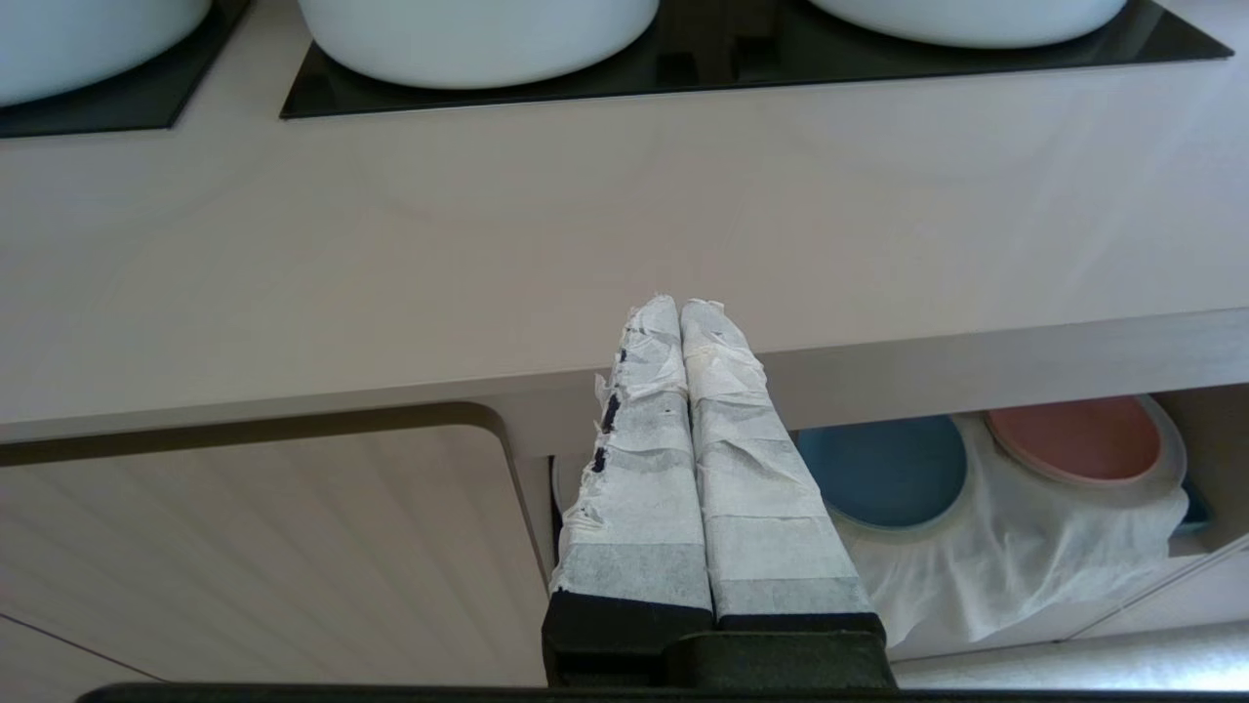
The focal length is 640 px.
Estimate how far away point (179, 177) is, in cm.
46.3
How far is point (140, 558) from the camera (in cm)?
45.3
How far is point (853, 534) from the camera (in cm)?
72.4
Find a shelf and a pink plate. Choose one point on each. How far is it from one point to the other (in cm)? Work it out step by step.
Shelf: at (1205, 440), depth ≈ 78.6 cm
Pink plate: at (1073, 440), depth ≈ 79.2 cm
Difference in the image plane ≈ 15.9 cm
Depth difference = 79.2 - 78.6 = 0.6 cm
Straight-line distance = √(difference in the image plane² + depth difference²) = √(15.9² + 0.6²) = 15.9 cm
